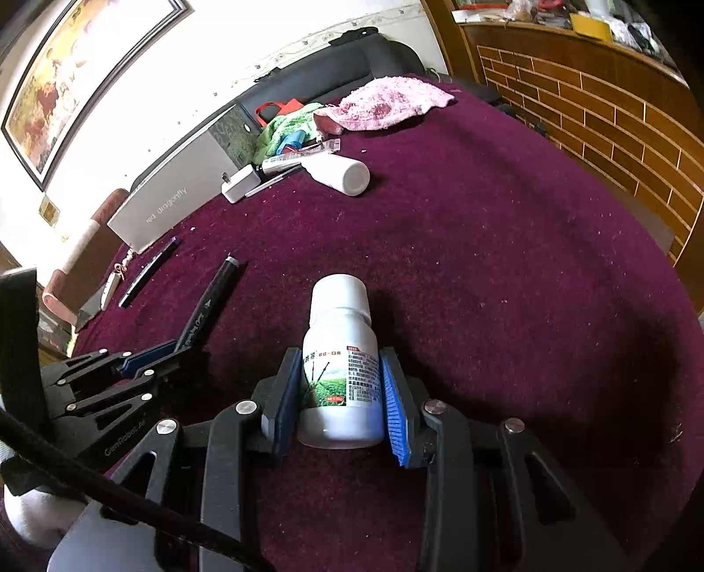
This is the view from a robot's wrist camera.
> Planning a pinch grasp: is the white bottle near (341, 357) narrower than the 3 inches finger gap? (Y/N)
Y
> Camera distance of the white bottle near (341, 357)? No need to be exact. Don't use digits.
four inches
